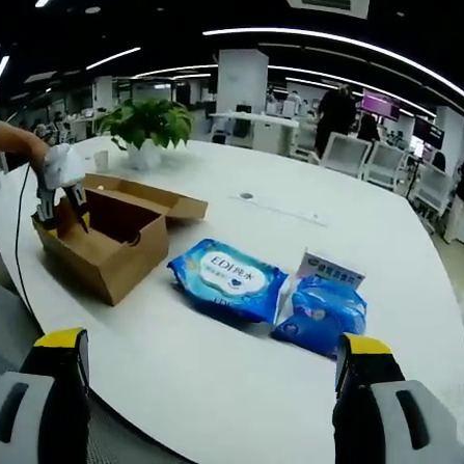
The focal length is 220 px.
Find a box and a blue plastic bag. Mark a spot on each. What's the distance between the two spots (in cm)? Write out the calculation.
Box: pixel (131, 245), depth ≈ 31.4 cm
Blue plastic bag: pixel (214, 272), depth ≈ 33.7 cm
Offset in the image plane ≈ 13.2 cm
Depth offset = 33.7 − 31.4 = 2.3 cm
Total distance = √(offset in the image plane² + depth offset²) = √(13.2² + 2.3²) = 13.4 cm
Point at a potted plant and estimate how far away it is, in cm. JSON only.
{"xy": [154, 124], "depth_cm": 71.4}
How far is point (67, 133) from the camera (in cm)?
450.0
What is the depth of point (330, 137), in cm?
160.3
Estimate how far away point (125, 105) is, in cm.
64.1
